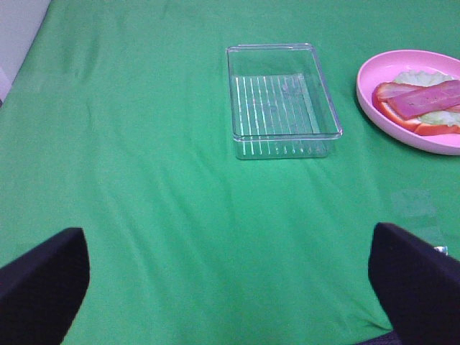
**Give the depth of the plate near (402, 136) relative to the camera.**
roughly 46.6 cm

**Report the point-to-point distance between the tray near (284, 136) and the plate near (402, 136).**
roughly 16.3 cm

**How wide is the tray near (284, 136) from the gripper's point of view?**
roughly 14.2 cm

